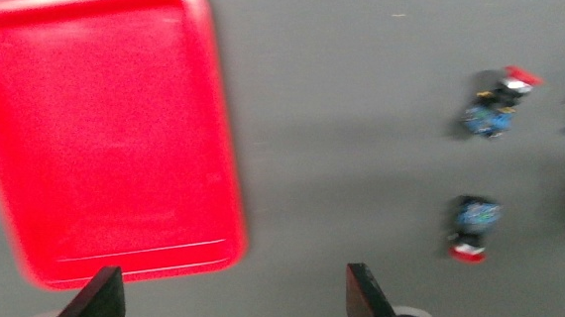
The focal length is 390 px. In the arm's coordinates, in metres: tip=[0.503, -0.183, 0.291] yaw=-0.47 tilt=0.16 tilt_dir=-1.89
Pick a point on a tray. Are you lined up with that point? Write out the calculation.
Tray: at (223, 151)
Spot straight below the gripper: (245, 136)
Offset right in the picture: about -0.025 m
Offset up in the picture: about -0.010 m
Picture right, in the arm's axes = (cos(yaw), sin(yaw)) = (cos(-0.47), sin(-0.47)) = (0.892, -0.453)
Picture up, in the arm's axes = (-sin(yaw), cos(yaw)) = (0.453, 0.892)
Move = offset right * picture right + offset up * picture up = -0.025 * (0.892, -0.453) + (-0.010) * (0.453, 0.892) = (-0.027, 0.002) m
Target = tip + move = (0.503, -0.183) + (-0.027, 0.002) = (0.476, -0.181) m
Length of the move = sqrt((-0.027)^2 + 0.002^2) = 0.027 m
Lined up (within 0.02 m)? 0.027 >= 0.02, so no
